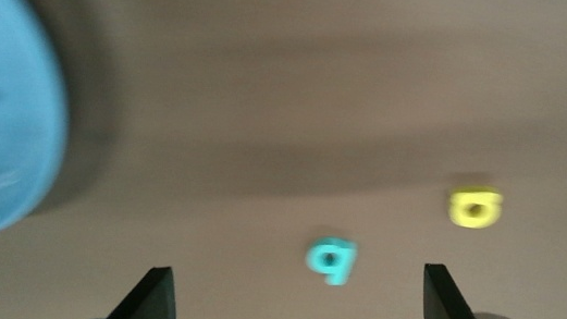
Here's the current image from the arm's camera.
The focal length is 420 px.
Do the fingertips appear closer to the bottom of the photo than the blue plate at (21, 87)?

yes

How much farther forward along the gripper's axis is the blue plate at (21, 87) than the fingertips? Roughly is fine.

approx. 2 inches

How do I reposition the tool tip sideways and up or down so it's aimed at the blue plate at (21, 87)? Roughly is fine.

left 6 inches, up 3 inches

